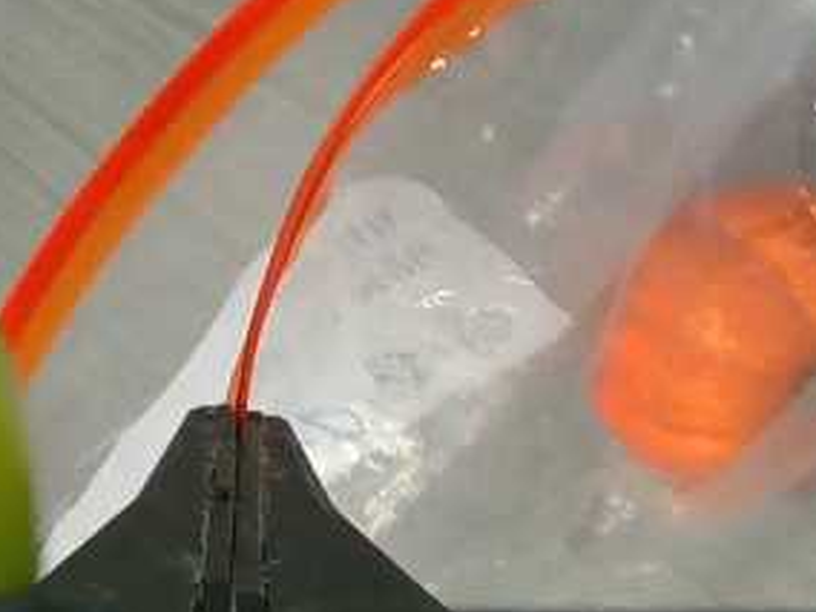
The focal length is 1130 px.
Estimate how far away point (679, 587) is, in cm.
33.8
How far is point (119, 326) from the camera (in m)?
0.468
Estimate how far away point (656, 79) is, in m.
0.342
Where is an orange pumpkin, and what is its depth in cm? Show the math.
Pixel: (765, 280)
Endpoints: (661, 234), (796, 394)
Apparent size = √((796 − 661)² + (394 − 234)²) = 209 px
True size ≈ 5.6 cm
Distance from the camera = focal length × true size / apparent size = 1130 × 5.6 / 209 = 30.3 cm
